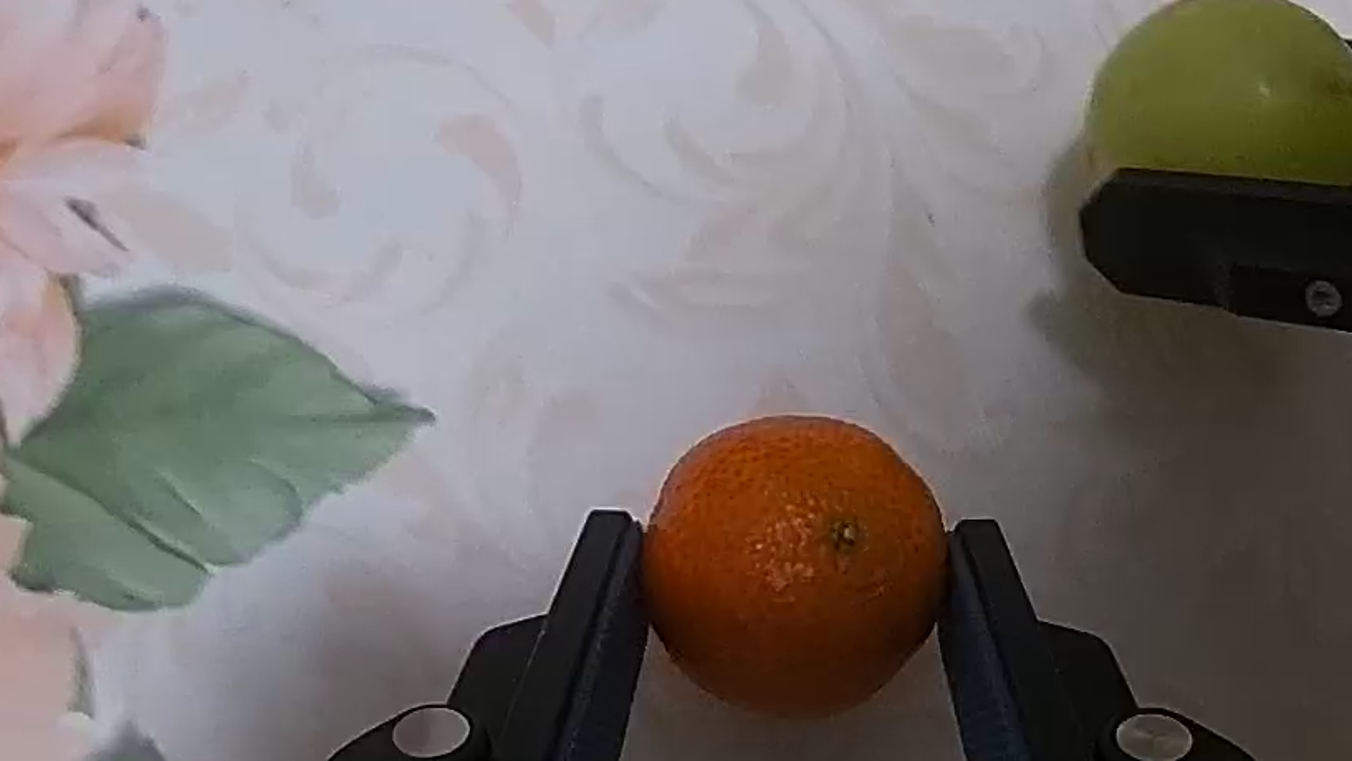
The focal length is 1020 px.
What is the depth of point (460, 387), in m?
0.14
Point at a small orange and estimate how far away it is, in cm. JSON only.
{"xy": [798, 553], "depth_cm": 10.3}
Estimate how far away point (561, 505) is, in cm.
14.1
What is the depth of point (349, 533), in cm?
13.2
